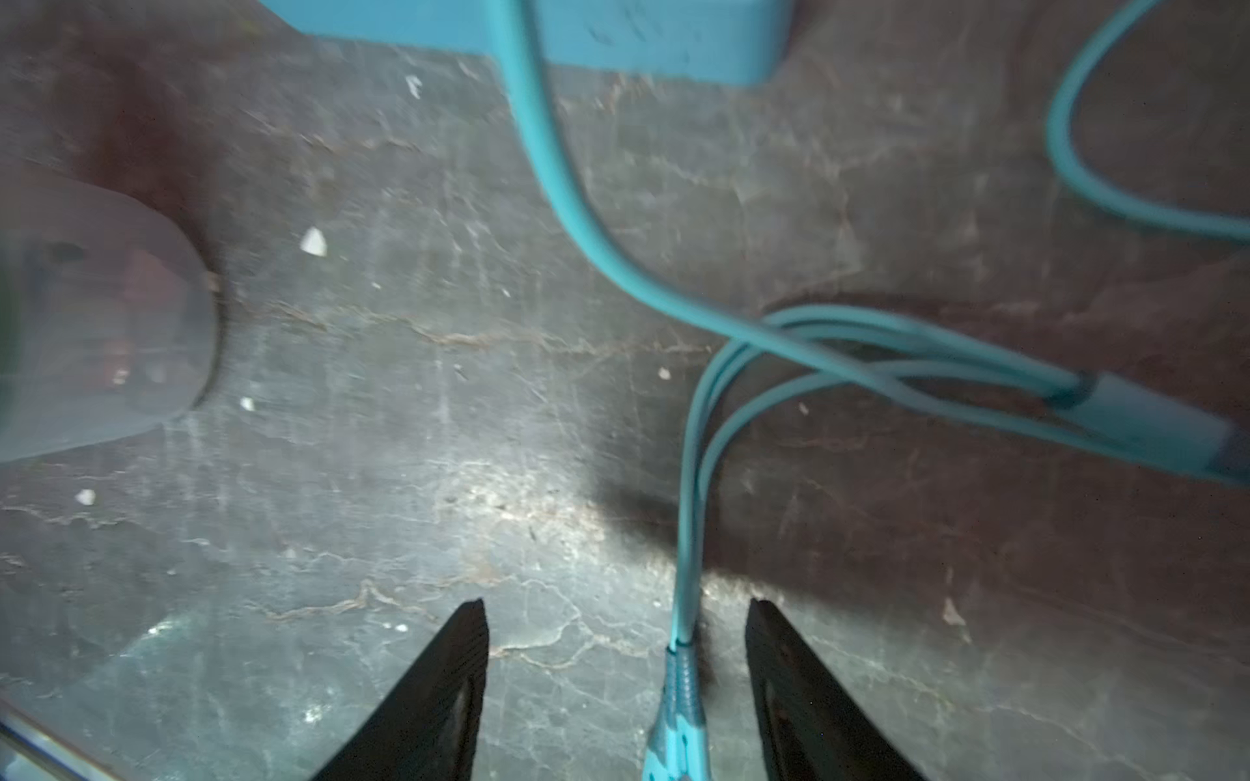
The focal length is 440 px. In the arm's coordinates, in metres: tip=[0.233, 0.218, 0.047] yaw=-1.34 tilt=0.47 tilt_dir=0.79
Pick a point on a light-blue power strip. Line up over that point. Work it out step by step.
Light-blue power strip: pixel (696, 39)
Going straight down, the gripper lands at: (653, 553)
Error right in the picture ≈ 0.012 m
Error up in the picture ≈ 0.125 m
Picture right, in the arm's axes = (cos(yaw), sin(yaw)) = (cos(-1.34), sin(-1.34)) = (0.229, -0.973)
Picture up, in the arm's axes = (-sin(yaw), cos(yaw)) = (0.973, 0.229)
Move = error right * picture right + error up * picture up = 0.012 * (0.229, -0.973) + 0.125 * (0.973, 0.229) = (0.124, 0.017) m
New position = tip + move = (0.233, 0.218) + (0.124, 0.017) = (0.357, 0.235) m
Length of the move = sqrt(0.124^2 + 0.017^2) = 0.125 m
Lined up before moving (within 0.02 m)? 0.125 >= 0.02, so no
